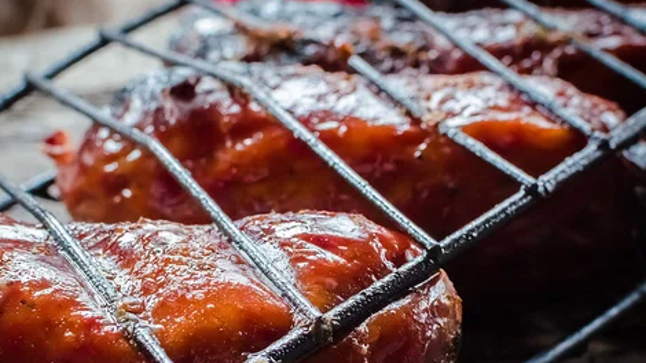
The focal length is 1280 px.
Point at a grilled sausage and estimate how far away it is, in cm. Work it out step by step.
Location: (380, 156)
Opposite edges: (50, 147), (635, 197)
Span in the image = sqrt((635 - 50)^2 + (197 - 147)^2) = 587 px
Physical span: about 11.0 cm
Depth = focal length * physical span / span in the image = 1280 * 11.0 / 587 = 24.0 cm
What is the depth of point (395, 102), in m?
0.240
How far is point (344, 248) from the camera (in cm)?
20.3
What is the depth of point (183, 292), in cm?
19.4
